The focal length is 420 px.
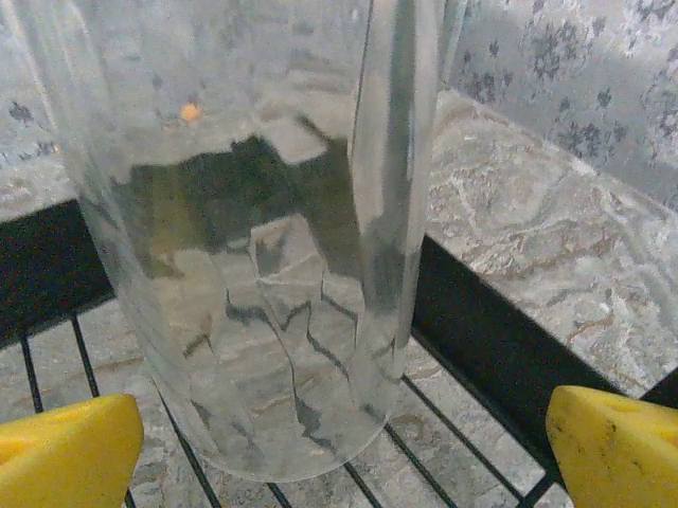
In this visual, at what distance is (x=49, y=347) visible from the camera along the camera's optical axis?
177mm

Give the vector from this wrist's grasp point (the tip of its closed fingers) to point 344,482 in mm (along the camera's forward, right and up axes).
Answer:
(55, 1, -47)

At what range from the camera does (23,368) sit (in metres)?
0.170

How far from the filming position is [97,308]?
192 mm

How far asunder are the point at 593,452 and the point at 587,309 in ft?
0.489

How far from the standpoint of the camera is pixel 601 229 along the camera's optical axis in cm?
24.8

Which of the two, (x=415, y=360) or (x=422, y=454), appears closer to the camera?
(x=422, y=454)

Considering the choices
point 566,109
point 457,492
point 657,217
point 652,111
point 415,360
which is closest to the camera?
point 457,492

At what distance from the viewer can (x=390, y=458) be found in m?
0.155

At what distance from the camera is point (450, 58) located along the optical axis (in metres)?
0.442

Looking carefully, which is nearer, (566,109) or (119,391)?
(119,391)

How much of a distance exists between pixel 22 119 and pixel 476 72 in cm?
39.8

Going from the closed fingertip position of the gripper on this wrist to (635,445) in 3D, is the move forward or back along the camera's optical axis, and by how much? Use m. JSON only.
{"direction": "back", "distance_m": 0.026}

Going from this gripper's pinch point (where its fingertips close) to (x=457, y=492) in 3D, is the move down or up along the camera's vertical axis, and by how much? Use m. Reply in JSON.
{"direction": "down", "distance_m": 0.050}

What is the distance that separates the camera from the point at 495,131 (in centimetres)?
31.7

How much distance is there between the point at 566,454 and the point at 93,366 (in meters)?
0.174

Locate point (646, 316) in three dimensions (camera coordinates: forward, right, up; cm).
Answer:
(20.5, 15.4, -3.1)

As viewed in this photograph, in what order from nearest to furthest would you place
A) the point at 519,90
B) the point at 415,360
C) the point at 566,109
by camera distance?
the point at 415,360 < the point at 566,109 < the point at 519,90

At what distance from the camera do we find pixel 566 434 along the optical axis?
0.087m

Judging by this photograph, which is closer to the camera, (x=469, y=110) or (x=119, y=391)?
(x=119, y=391)

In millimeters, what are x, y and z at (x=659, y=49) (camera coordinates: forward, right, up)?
(298, 231, 149)

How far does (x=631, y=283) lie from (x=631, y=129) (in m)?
0.181

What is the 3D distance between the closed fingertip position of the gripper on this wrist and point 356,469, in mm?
73

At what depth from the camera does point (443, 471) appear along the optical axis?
0.152m

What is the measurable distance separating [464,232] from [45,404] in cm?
21.7

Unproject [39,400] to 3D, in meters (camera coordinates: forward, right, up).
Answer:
(0.162, -0.119, -0.058)

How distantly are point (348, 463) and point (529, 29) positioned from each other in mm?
388
